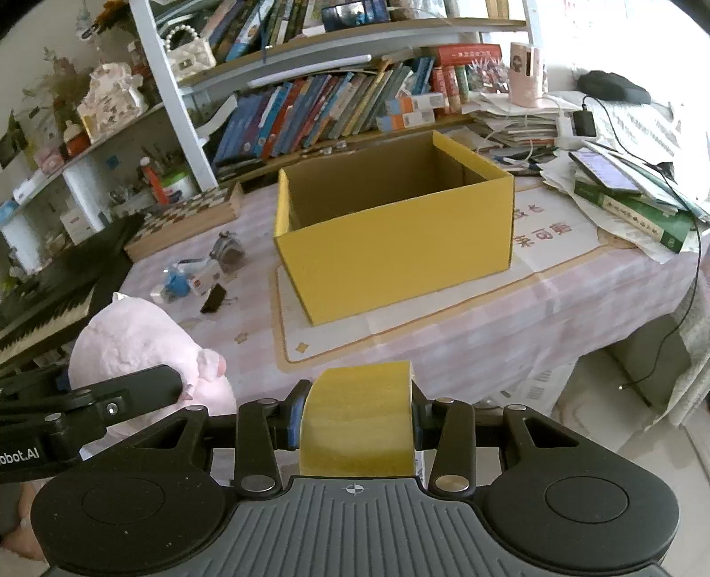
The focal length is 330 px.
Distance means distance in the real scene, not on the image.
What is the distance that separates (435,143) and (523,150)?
0.293 metres

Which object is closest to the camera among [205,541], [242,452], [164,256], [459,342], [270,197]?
[205,541]

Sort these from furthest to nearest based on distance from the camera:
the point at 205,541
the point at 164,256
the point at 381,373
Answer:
the point at 164,256, the point at 381,373, the point at 205,541

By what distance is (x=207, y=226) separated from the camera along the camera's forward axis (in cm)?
63.6

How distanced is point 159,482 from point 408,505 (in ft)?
0.154

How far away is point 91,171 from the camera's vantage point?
2.403ft

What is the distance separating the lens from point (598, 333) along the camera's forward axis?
1.285 feet

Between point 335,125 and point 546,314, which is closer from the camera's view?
point 546,314

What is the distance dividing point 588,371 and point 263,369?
1.128m

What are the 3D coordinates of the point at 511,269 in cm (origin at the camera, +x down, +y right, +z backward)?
(-4.4, 18.2, -36.0)

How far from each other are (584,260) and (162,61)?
87.7cm

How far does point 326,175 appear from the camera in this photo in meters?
0.456

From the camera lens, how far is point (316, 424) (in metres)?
0.094

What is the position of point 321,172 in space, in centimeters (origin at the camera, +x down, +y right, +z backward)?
(-19.5, -5.2, -45.3)

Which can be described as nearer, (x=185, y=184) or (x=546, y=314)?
(x=546, y=314)

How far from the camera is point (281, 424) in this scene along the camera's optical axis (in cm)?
9.1

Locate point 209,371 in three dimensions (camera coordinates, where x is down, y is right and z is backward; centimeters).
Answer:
(3.1, -7.1, -14.7)

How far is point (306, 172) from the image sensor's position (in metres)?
0.449

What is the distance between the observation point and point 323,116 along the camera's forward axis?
750 mm

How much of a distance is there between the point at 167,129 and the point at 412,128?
2.438 feet

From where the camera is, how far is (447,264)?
33.7 centimetres

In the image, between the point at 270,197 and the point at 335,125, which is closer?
the point at 270,197

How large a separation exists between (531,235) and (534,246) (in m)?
0.026
